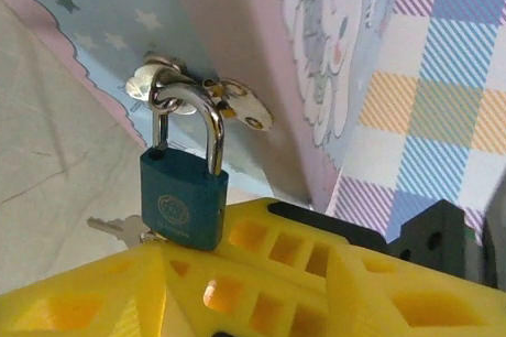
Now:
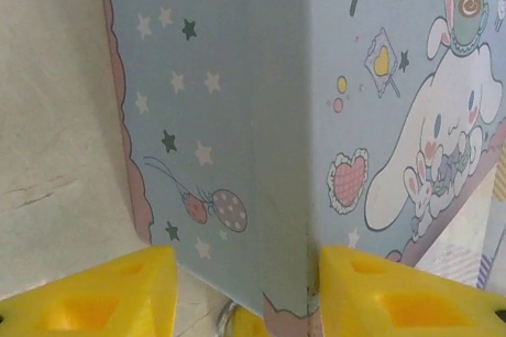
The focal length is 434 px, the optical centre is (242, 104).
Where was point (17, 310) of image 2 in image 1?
on the gripper
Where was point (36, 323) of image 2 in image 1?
on the gripper
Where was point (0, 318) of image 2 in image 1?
on the gripper
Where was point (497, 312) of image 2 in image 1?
on the gripper
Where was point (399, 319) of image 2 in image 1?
on the gripper
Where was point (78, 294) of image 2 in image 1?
on the gripper
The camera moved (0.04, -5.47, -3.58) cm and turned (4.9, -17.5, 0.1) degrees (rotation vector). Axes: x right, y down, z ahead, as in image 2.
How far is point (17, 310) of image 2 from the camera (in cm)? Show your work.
In image 1: it moves with the camera, so can't triangulate
Depth by eye ≈ 6.4 cm
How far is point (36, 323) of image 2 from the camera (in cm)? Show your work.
In image 1: it moves with the camera, so can't triangulate
Depth by eye ≈ 6.2 cm
